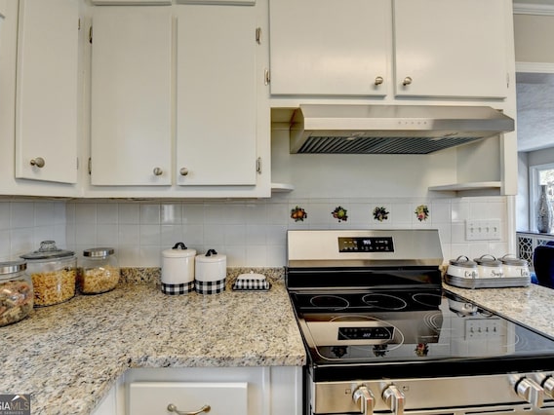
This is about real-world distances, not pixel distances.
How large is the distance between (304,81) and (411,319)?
1.03 meters

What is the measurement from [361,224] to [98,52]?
1.42 m

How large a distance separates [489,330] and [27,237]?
184cm

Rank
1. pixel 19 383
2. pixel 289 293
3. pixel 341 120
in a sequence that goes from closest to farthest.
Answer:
pixel 19 383, pixel 341 120, pixel 289 293

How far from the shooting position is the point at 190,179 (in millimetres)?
1156

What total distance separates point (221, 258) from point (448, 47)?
1.35 meters

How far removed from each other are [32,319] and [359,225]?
1433 mm

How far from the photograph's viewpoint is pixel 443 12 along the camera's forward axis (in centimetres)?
121

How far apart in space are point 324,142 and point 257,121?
32 cm

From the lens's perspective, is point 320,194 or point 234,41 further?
point 320,194

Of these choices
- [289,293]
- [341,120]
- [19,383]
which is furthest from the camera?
[289,293]

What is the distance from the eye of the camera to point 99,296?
1.26 meters

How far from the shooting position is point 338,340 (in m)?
0.89

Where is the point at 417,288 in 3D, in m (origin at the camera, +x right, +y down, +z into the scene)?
(0.70, 0.41, 1.41)

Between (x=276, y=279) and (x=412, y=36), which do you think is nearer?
(x=412, y=36)

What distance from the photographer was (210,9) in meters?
1.17

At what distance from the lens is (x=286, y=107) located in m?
1.20

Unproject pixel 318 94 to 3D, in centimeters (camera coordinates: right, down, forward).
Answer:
(17, -47, 119)

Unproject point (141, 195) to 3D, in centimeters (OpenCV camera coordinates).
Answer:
(-55, -5, 117)

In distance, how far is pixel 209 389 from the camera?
31.2 inches

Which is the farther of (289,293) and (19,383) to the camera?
(289,293)

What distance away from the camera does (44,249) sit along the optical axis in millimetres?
1185

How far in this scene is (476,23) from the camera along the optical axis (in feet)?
4.01
